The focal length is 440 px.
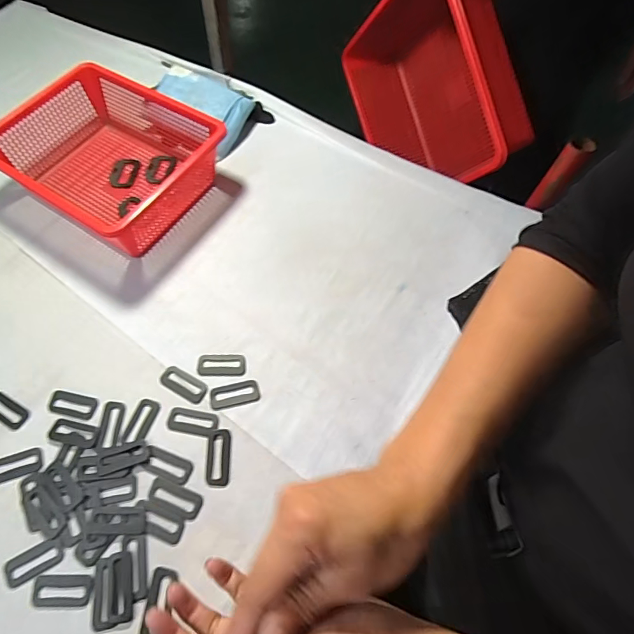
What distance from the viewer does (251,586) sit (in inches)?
8.49

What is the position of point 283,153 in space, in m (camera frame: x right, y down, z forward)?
(-0.060, -0.282, 0.733)

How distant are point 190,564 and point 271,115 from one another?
69.3cm

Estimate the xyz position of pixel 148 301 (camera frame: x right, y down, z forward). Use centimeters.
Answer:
(-23.4, -2.2, 57.7)

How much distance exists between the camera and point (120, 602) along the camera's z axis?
0.420 metres

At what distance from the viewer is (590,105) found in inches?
43.51

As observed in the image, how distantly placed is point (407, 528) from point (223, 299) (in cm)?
41.5

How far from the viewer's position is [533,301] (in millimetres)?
289

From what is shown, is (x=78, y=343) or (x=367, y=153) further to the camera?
(x=367, y=153)

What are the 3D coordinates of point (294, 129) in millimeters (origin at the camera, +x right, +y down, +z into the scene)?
(-42, -332, 753)

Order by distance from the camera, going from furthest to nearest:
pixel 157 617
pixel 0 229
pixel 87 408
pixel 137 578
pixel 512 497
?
pixel 0 229
pixel 87 408
pixel 137 578
pixel 512 497
pixel 157 617

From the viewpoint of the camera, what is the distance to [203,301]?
578mm

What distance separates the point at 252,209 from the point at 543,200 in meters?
0.439

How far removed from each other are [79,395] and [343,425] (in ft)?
1.057

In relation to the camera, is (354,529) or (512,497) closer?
(354,529)

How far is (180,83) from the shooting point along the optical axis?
69.7 centimetres

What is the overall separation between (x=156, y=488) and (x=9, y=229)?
466mm

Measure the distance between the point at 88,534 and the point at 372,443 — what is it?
1.045 feet

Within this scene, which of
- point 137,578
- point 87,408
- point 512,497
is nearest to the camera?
point 512,497

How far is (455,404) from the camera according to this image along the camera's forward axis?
269 mm

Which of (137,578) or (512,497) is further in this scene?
(137,578)

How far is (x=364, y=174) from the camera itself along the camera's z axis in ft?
2.322

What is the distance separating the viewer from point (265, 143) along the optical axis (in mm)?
740
